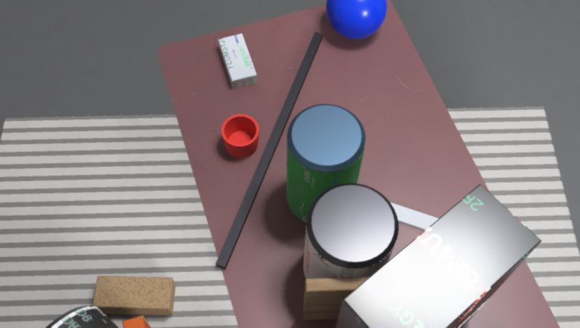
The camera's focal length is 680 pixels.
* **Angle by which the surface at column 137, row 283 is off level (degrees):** 0°
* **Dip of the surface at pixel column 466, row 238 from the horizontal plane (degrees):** 0°
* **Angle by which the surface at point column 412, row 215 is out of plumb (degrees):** 90°
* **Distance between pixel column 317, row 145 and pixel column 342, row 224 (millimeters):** 69 mm
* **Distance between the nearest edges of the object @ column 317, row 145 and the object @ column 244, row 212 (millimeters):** 27 mm
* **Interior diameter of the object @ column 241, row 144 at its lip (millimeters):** 32 mm
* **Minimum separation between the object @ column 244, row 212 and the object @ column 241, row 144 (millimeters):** 8 mm
